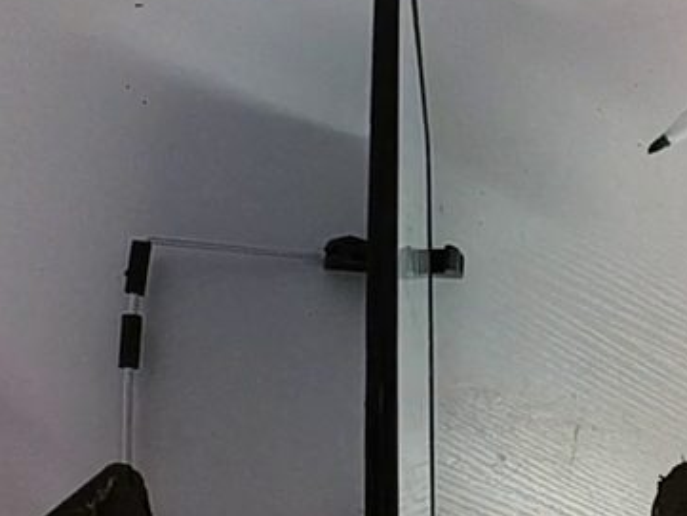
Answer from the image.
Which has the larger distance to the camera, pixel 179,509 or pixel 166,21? pixel 166,21
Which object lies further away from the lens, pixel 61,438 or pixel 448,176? pixel 448,176
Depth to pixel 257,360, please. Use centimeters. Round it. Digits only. 33
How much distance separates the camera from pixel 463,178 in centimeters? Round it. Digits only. 37
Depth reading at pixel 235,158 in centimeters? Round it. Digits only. 36
